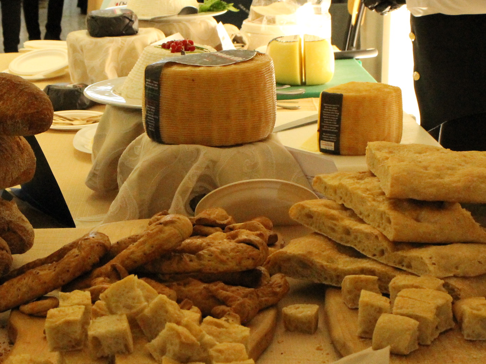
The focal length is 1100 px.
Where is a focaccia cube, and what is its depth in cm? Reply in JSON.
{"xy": [436, 301], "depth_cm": 149.3}
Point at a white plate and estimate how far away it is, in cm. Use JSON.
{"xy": [258, 200], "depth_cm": 192.7}
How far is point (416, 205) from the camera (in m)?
1.628
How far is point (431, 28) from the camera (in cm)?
272.5
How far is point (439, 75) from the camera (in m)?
2.742
